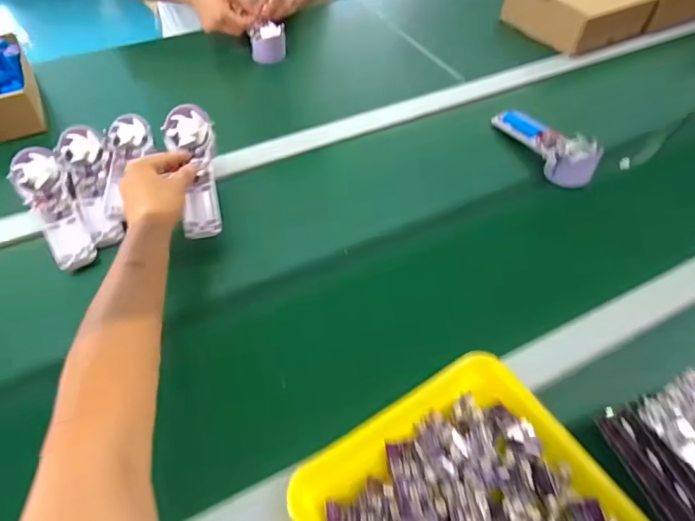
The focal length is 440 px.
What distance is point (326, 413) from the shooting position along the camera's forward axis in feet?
3.25

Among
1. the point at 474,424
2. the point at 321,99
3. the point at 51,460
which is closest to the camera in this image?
the point at 51,460

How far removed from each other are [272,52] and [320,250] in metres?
0.43

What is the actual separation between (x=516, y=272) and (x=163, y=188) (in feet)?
2.01

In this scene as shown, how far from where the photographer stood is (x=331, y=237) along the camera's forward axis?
1012 millimetres

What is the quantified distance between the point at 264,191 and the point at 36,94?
476 mm

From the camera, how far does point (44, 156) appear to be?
0.54 metres

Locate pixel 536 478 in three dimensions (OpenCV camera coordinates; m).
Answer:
(0.167, 0.196, 0.410)

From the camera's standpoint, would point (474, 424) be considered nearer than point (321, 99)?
Yes

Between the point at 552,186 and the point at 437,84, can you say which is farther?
the point at 437,84

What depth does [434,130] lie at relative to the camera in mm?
867

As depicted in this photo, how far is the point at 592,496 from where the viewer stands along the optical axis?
0.41m

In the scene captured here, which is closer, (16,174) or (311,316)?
(16,174)

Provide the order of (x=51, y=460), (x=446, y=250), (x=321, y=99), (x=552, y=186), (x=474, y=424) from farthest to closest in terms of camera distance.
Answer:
(x=321, y=99) → (x=446, y=250) → (x=552, y=186) → (x=474, y=424) → (x=51, y=460)

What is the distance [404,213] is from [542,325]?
33.6cm

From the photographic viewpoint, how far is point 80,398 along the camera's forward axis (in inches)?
10.13

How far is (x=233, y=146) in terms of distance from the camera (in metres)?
1.03

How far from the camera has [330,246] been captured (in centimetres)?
101.6

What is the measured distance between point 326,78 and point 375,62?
0.11m

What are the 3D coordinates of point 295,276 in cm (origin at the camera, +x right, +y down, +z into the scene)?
(-12.6, 3.8, 102.3)

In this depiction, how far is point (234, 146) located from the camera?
103.3 cm

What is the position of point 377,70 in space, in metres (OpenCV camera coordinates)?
(0.065, -0.430, 0.995)

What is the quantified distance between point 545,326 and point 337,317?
0.43 metres
